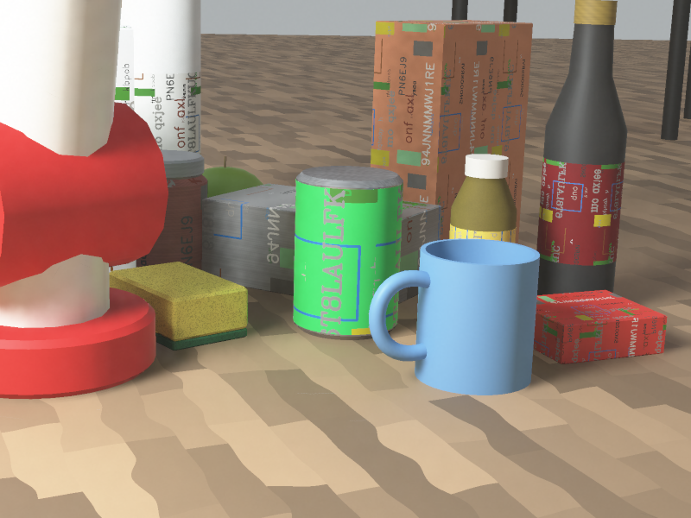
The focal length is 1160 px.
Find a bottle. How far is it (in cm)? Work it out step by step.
Pixel: (583, 163)
Endpoints: (544, 145), (625, 151)
Size in the image = √((625 - 544)² + (151 - 145)²) = 81 px
True size ≈ 5.8 cm
Distance = focal length · true size / size in the image = 1160 · 5.8 / 81 = 83.1 cm
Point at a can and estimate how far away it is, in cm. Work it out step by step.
Pixel: (345, 248)
Endpoints: (346, 339), (349, 166)
Size in the image = √((349 - 346)² + (339 - 166)²) = 173 px
True size ≈ 12.2 cm
Distance = focal length · true size / size in the image = 1160 · 12.2 / 173 = 81.8 cm
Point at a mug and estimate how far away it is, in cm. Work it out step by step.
Pixel: (467, 316)
Endpoints: (370, 309), (534, 321)
Size in the image = √((534 - 370)² + (321 - 309)²) = 164 px
True size ≈ 10.1 cm
Distance = focal length · true size / size in the image = 1160 · 10.1 / 164 = 71.4 cm
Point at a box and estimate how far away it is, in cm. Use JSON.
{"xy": [449, 104], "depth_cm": 94.8}
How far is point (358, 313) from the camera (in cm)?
78.2
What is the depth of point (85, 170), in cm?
66.2
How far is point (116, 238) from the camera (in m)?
0.689
